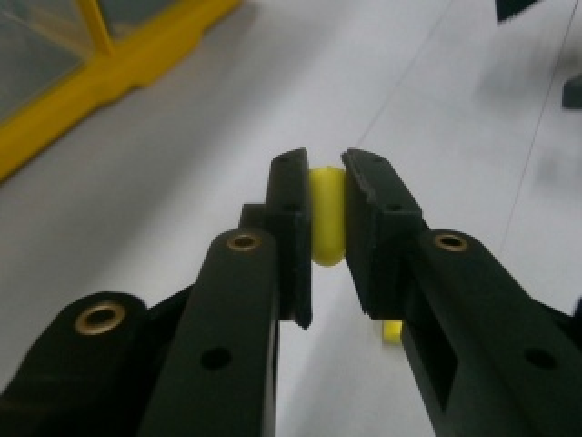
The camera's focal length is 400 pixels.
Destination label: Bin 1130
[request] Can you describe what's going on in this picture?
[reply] A dark two-fingered gripper is holding a small, rounded object between its tips above a pale, smooth surface with thin lines across it. A bright frame with clear-looking panels is in the upper left corner, and a few dark shapes are at the right edge. Another small piece is partly hidden behind the right finger.
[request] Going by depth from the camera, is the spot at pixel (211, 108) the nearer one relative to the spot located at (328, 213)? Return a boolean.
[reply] False
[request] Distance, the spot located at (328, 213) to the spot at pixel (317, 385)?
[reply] 9.0 cm
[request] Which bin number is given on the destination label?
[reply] Bin 1130.
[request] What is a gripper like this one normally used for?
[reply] It is used for grasping, holding and moving objects.
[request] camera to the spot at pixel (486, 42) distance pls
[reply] 30.1 cm
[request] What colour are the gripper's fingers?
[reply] Black.
